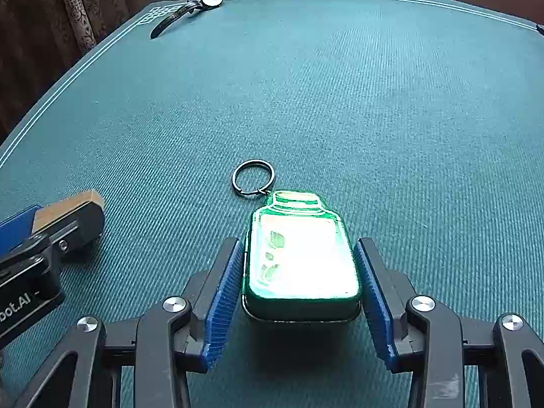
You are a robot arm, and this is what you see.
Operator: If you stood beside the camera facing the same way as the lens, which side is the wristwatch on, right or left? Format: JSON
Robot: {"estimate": "left"}
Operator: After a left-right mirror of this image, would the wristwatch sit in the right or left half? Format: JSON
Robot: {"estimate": "right"}
